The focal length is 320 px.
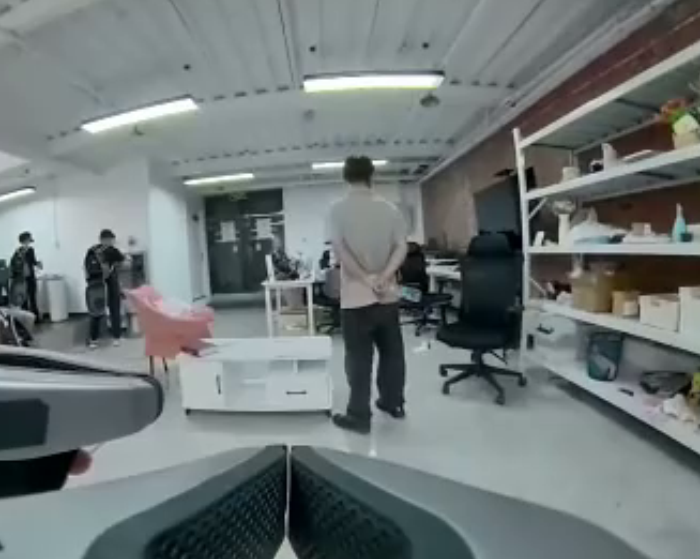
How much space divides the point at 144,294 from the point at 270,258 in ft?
5.22

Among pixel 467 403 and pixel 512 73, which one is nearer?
pixel 467 403

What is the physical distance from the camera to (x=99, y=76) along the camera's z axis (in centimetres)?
215.9

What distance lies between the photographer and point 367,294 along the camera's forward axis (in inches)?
68.29

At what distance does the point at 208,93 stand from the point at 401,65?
2.04 metres

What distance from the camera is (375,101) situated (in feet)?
12.47

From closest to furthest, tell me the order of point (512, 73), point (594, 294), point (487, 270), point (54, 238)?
1. point (594, 294)
2. point (487, 270)
3. point (512, 73)
4. point (54, 238)

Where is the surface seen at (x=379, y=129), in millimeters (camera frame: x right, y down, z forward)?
(503, -2304, 4792)

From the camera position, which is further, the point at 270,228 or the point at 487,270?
the point at 270,228

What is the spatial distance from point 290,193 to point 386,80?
9.929 ft

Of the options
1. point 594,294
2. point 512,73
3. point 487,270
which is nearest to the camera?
point 594,294

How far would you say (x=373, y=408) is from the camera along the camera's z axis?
2.11 meters

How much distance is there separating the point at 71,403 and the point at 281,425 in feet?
6.55

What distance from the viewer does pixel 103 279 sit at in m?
3.53

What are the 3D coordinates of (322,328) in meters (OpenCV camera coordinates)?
(-0.374, 0.675, 4.376)

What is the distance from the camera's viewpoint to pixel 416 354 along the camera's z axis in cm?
326.8

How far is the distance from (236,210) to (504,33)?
437.3 cm

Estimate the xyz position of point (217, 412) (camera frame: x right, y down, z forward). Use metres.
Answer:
(-0.896, 0.922, 1.989)

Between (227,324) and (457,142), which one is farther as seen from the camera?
(457,142)

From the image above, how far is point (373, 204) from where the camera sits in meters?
1.75

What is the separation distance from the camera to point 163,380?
2497 millimetres

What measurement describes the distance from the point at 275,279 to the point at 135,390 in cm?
370.4

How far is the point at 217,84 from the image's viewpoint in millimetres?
2902
